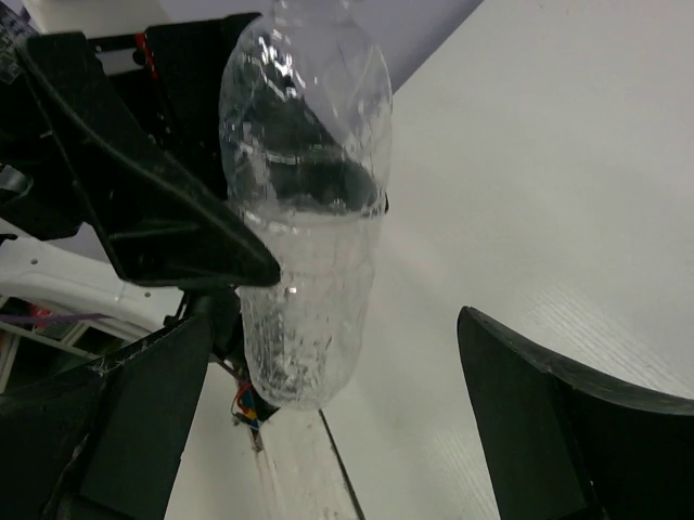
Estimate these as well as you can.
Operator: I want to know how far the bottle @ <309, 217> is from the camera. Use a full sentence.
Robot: The range from the camera to the bottle @ <309, 217> is 154 mm.
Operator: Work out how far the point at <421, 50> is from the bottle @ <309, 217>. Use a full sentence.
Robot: The real-world distance between the point at <421, 50> and the bottle @ <309, 217> is approximately 686 mm.
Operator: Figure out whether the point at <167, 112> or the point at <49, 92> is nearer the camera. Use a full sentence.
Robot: Between the point at <49, 92> and the point at <167, 112>, the one closer to the camera is the point at <49, 92>.
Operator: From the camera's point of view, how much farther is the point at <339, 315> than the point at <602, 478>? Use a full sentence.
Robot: The depth gap between the point at <602, 478> and the farther point at <339, 315> is 129 mm.
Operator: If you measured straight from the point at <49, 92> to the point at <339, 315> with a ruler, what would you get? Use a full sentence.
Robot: The actual distance between the point at <49, 92> and the point at <339, 315> is close to 139 mm.
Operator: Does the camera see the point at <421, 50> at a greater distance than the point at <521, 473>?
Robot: yes
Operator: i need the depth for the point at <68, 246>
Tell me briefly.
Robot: The point at <68, 246> sits 727 mm from the camera.
